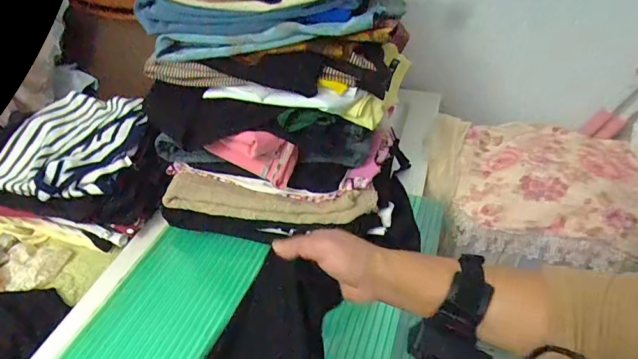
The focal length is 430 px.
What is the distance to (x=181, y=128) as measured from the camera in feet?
1.89

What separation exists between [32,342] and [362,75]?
1.836 feet

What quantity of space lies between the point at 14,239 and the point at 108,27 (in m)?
0.44

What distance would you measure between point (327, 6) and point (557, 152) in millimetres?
549

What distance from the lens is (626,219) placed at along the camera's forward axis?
696 mm

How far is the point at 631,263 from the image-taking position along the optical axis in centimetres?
70.1

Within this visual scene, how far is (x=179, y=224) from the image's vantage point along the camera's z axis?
0.65 metres

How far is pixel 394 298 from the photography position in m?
0.42

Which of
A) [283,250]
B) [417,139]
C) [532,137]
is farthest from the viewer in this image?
[417,139]

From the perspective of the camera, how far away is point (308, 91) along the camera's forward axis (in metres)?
0.51

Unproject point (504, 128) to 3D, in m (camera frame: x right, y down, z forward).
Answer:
(0.375, -0.105, 0.898)

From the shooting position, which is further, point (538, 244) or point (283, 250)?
point (538, 244)

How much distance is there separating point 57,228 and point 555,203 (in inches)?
32.50

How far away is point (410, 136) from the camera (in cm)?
111.0

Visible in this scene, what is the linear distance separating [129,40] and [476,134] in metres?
0.71

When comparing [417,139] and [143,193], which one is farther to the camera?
[417,139]

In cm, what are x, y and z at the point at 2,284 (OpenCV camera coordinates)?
(-46.6, 15.4, 59.8)

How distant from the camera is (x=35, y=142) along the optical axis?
0.68m

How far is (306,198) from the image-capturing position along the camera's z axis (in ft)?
2.01

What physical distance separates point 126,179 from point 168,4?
0.900 feet

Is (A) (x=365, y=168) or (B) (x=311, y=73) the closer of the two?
(B) (x=311, y=73)

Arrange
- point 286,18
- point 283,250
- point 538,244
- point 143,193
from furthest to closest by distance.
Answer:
point 538,244 → point 143,193 → point 286,18 → point 283,250

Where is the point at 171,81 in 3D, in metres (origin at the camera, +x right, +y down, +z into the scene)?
(-0.192, -0.127, 0.542)
